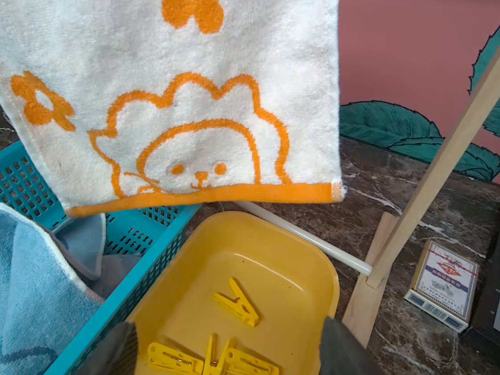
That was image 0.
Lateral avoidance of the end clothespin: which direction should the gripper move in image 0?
right
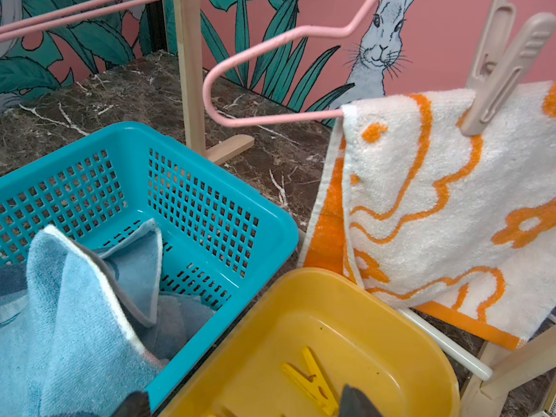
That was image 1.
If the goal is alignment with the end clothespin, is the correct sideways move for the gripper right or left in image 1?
right
